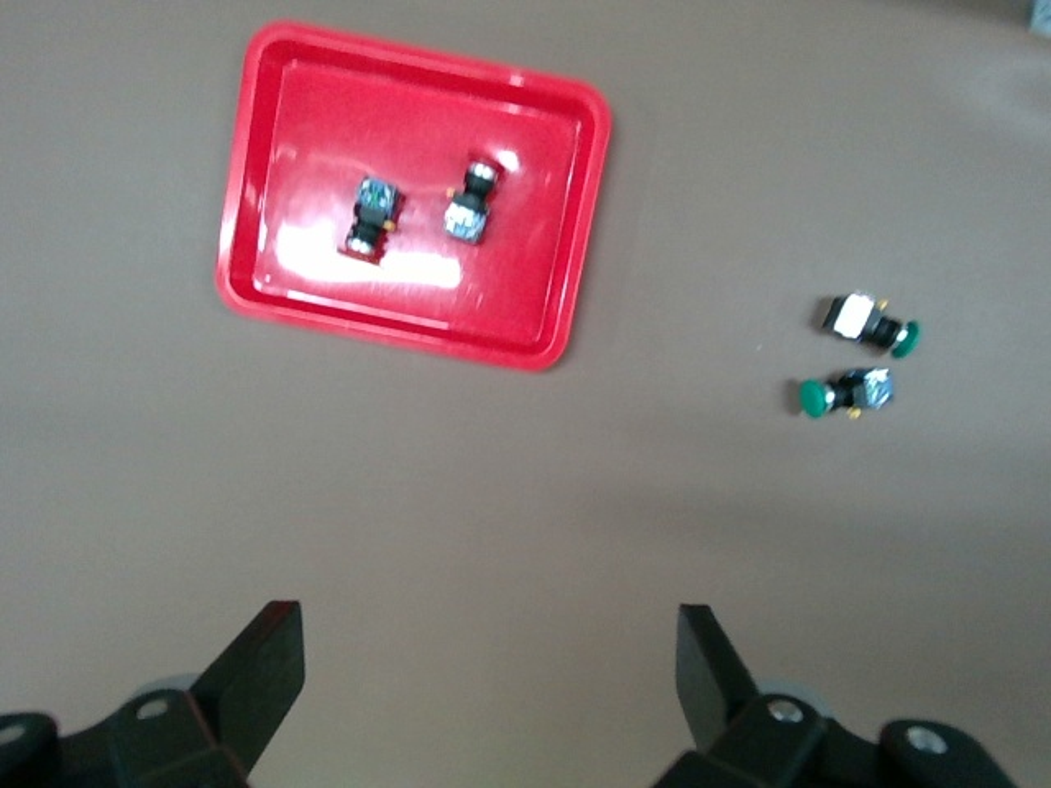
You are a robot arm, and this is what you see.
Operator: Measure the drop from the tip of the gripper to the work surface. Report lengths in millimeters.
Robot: 473
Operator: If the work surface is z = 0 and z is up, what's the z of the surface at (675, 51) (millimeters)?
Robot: 0
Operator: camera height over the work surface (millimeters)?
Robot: 628
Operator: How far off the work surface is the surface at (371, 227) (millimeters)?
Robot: 29
